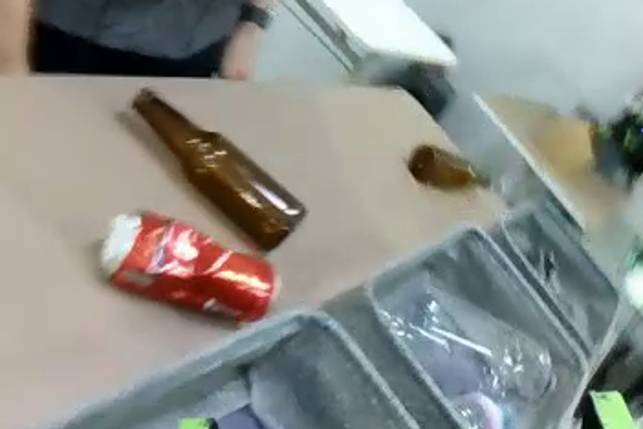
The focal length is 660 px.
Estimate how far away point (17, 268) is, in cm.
41.4
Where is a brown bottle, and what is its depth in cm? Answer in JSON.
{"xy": [259, 204], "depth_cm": 57.7}
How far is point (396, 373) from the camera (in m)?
0.499
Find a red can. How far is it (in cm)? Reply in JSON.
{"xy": [156, 257], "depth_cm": 45.5}
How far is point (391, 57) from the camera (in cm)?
143.9
